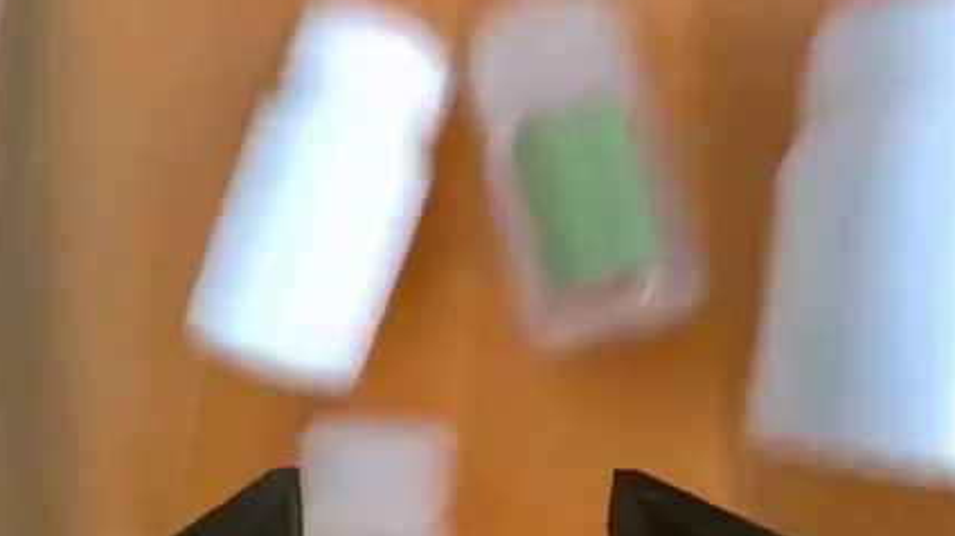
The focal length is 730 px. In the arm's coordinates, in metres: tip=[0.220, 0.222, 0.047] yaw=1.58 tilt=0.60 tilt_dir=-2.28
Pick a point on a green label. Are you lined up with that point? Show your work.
Green label: pixel (586, 190)
Spot straight below the gripper: (558, 462)
Offset right in the image ~ 0.012 m
Offset up in the image ~ 0.049 m
Image right, in the arm's axes = (cos(yaw), sin(yaw)) = (cos(1.58), sin(1.58)) = (-0.009, 1.000)
Image up, in the arm's axes = (-sin(yaw), cos(yaw)) = (-1.000, -0.009)
Move = offset right * image right + offset up * image up = 0.012 * (-0.009, 1.000) + 0.049 * (-1.000, -0.009) = (-0.049, 0.012) m
Goal = tip + move = (0.220, 0.222) + (-0.049, 0.012) = (0.171, 0.234) m
Distance to move = sqrt((-0.049)**2 + 0.012**2) = 0.050 m
Lined up (within 0.02 m)? 0.050 >= 0.02, so no
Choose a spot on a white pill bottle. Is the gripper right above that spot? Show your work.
White pill bottle: pixel (320, 190)
Spot straight below the gripper: (558, 462)
Offset right in the image ~ -0.037 m
Offset up in the image ~ 0.053 m
Image right, in the arm's axes = (cos(yaw), sin(yaw)) = (cos(1.58), sin(1.58)) = (-0.009, 1.000)
Image up, in the arm's axes = (-sin(yaw), cos(yaw)) = (-1.000, -0.009)
Move = offset right * image right + offset up * image up = -0.037 * (-0.009, 1.000) + 0.053 * (-1.000, -0.009) = (-0.053, -0.037) m
Goal = tip + move = (0.220, 0.222) + (-0.053, -0.037) = (0.167, 0.185) m
Distance to move = sqrt((-0.053)**2 + (-0.037)**2) = 0.065 m
Lined up (within 0.02 m)? 0.065 >= 0.02, so no
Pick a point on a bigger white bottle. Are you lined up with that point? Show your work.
Bigger white bottle: pixel (926, 233)
Spot straight below the gripper: (558, 462)
Offset right in the image ~ 0.059 m
Offset up in the image ~ 0.036 m
Image right, in the arm's axes = (cos(yaw), sin(yaw)) = (cos(1.58), sin(1.58)) = (-0.009, 1.000)
Image up, in the arm's axes = (-sin(yaw), cos(yaw)) = (-1.000, -0.009)
Move = offset right * image right + offset up * image up = 0.059 * (-0.009, 1.000) + 0.036 * (-1.000, -0.009) = (-0.037, 0.059) m
Goal = tip + move = (0.220, 0.222) + (-0.037, 0.059) = (0.183, 0.281) m
Distance to move = sqrt((-0.037)**2 + 0.059**2) = 0.070 m
Lined up (within 0.02 m)? 0.070 >= 0.02, so no
